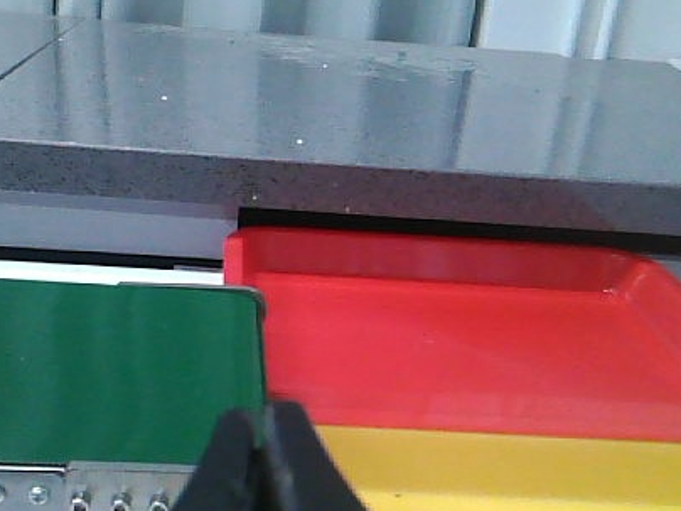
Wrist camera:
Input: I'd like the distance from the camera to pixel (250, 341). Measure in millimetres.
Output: 395
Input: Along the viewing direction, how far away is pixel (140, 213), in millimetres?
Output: 605
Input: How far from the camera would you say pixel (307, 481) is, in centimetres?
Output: 9.0
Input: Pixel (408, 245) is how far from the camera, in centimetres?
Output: 62.8
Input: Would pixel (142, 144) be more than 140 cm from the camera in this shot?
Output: No.
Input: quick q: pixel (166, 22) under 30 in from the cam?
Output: No.
